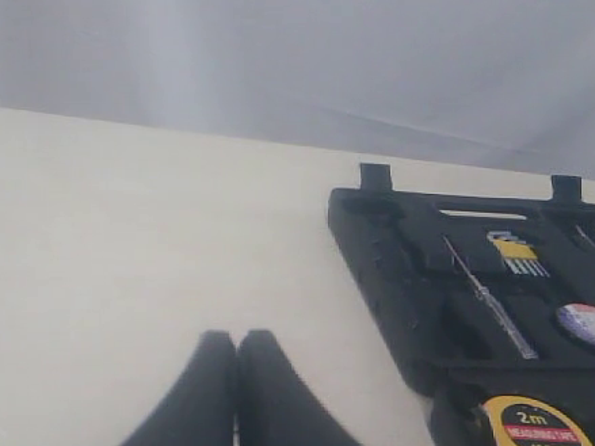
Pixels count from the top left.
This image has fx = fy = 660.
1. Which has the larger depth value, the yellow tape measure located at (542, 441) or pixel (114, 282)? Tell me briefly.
Pixel (114, 282), I'd say.
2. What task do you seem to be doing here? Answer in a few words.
Possibly handling tools in a tool kit
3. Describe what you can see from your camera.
A black tray-like case holding small tools sits on the right side of a pale, mostly bare table, and part of it is out of view. Among its contents are a tape measure with a yellow and red label, a slim screwdriver-like tool and a small set of pieces in a yellow holder. A plain greyish backdrop is behind the table, and the dark tips of my gripper show at the bottom.
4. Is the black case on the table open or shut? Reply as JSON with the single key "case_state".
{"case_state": "open"}
